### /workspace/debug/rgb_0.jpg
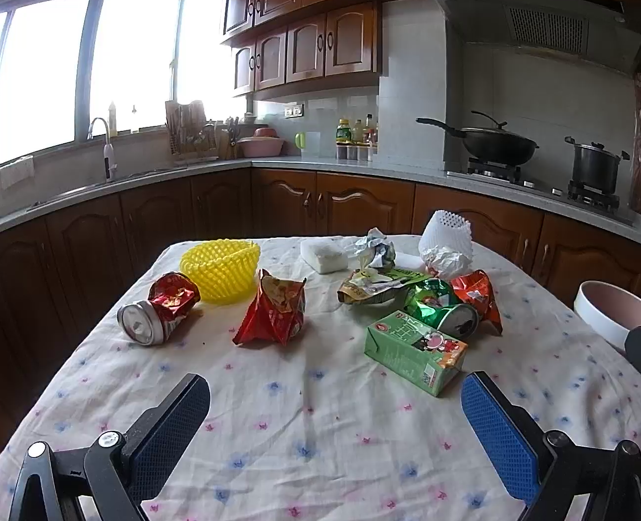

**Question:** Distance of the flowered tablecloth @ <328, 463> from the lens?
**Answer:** about 6.8in

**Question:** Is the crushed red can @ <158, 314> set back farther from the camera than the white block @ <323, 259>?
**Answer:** no

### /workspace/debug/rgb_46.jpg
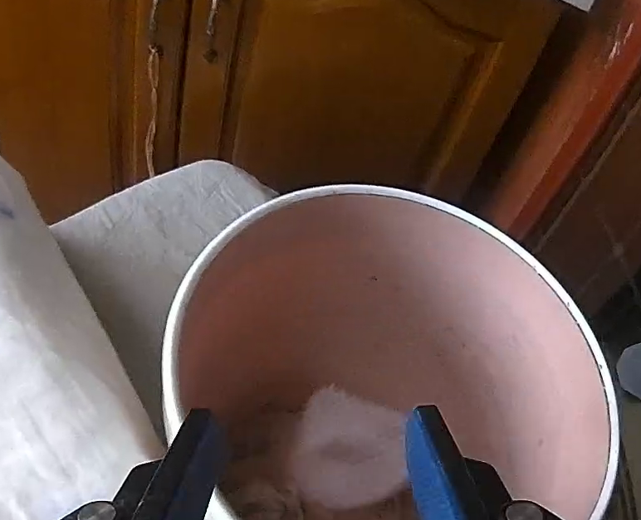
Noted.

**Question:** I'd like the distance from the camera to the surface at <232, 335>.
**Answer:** about 10.2in

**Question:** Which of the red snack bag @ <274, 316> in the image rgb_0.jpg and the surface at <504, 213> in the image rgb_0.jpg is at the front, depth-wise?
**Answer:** the red snack bag @ <274, 316> in the image rgb_0.jpg

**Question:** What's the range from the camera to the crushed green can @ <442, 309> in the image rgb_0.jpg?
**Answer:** about 10.7in

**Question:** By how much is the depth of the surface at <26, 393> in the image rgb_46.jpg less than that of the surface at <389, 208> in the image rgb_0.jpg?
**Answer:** 37.2in

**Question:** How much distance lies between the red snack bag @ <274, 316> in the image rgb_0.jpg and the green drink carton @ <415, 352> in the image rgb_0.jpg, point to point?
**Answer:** about 5.1in

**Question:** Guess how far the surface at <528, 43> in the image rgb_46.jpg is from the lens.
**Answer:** about 23.3in

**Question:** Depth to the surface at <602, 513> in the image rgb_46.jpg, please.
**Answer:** about 6.5in

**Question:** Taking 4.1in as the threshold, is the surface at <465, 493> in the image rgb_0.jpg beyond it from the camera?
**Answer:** yes

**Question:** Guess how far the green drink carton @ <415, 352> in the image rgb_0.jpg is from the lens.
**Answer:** about 9.5in

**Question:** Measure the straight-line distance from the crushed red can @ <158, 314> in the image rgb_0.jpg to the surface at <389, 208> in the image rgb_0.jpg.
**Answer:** about 38.2in

